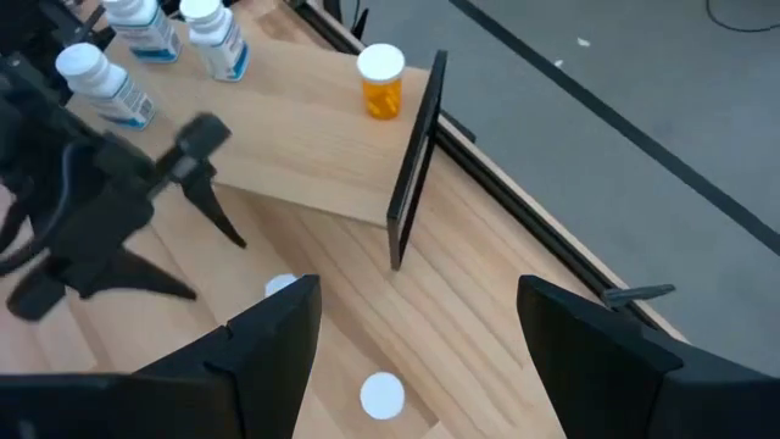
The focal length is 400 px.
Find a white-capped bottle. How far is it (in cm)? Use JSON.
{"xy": [99, 79], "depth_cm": 37.4}
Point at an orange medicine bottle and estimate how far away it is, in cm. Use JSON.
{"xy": [380, 59], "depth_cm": 37.2}
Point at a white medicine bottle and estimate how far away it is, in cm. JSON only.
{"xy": [137, 17], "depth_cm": 41.3}
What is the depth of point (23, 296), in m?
0.25
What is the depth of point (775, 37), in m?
1.75
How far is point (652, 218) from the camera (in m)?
1.44
